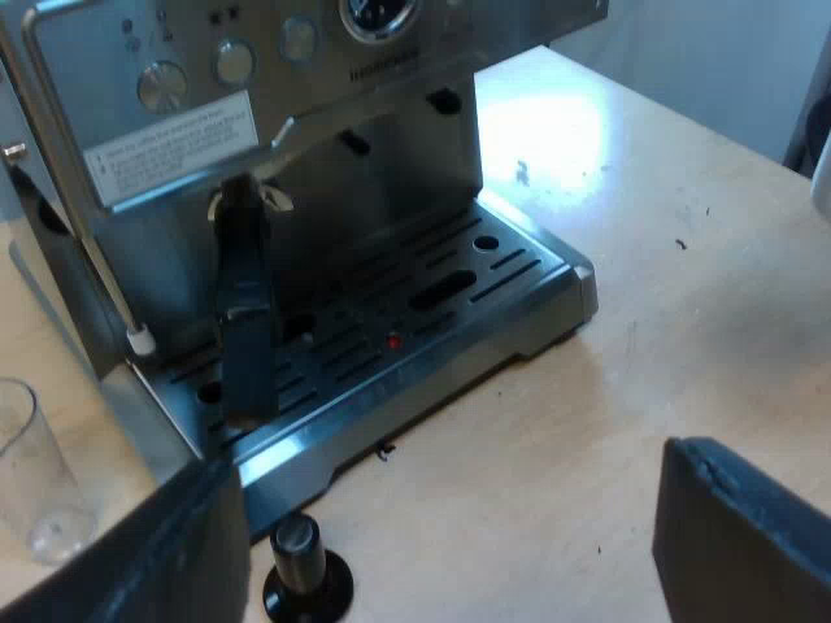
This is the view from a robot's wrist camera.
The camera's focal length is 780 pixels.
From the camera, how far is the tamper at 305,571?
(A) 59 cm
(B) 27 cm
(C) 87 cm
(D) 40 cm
D
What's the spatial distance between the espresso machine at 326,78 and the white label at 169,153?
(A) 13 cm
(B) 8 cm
B
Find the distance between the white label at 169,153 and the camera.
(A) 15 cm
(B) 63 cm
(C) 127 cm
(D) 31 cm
D
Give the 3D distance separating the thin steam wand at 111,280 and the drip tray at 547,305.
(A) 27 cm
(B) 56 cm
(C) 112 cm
A
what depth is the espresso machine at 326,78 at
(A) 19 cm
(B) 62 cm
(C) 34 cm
C
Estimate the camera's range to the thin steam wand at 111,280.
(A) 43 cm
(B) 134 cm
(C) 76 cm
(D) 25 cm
A
